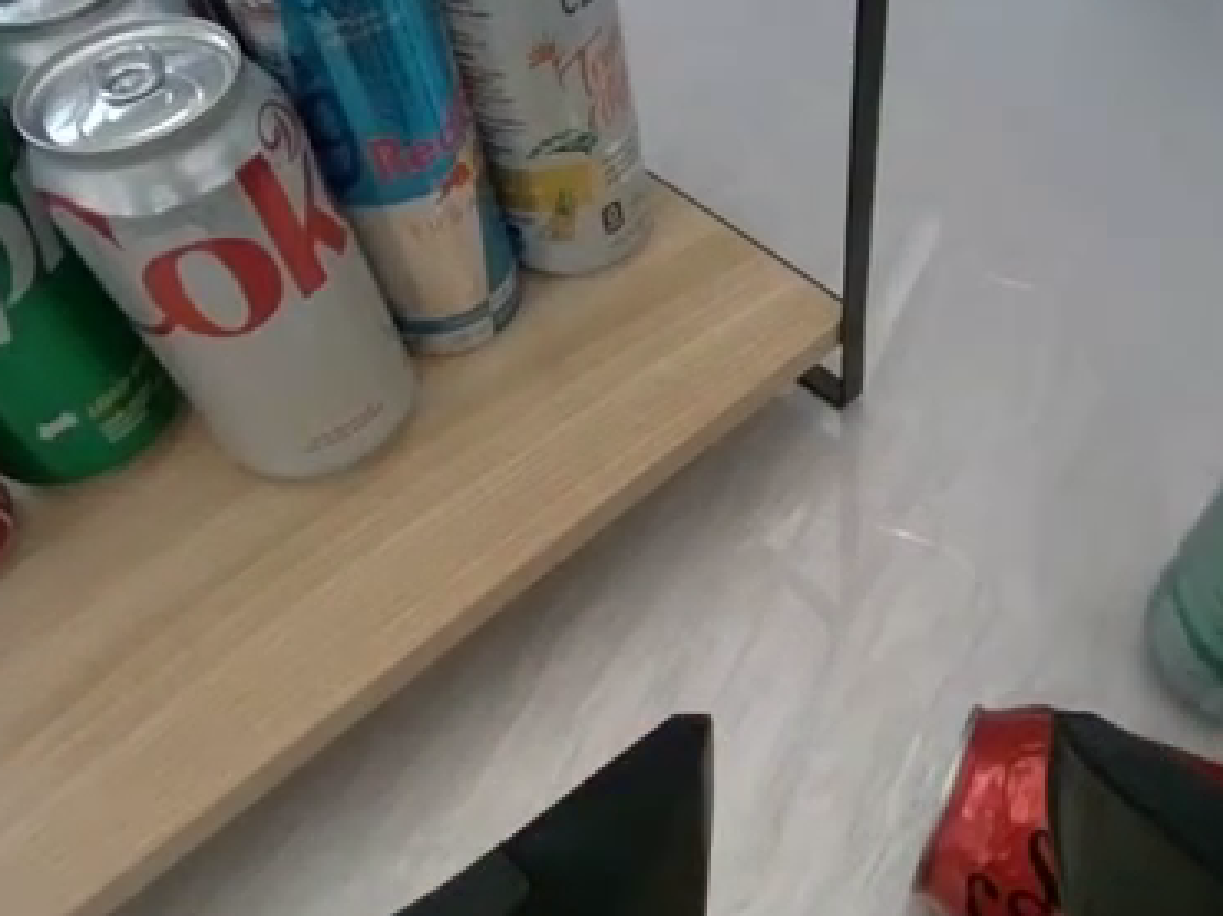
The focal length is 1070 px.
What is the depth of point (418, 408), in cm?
35.3
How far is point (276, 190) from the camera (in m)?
0.263
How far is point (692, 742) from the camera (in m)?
0.098
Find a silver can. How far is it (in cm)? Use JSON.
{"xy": [166, 150], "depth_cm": 24.4}
